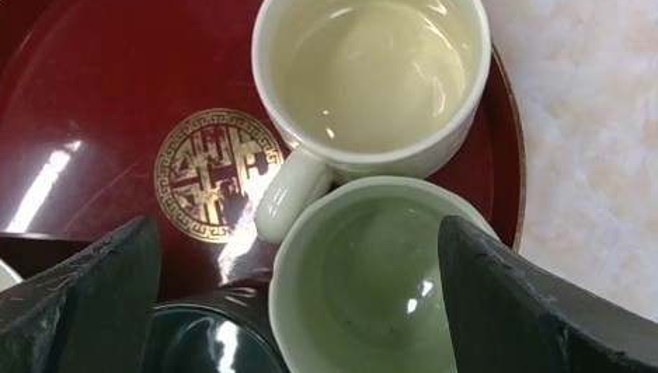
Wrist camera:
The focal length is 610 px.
[INFO] closer: the point at (490, 289) or the point at (505, 174): point at (490, 289)
[INFO] estimated depth of the point at (528, 282) (inches): 4
[INFO] est. distance the point at (644, 248) to the point at (528, 282) (inches): 9
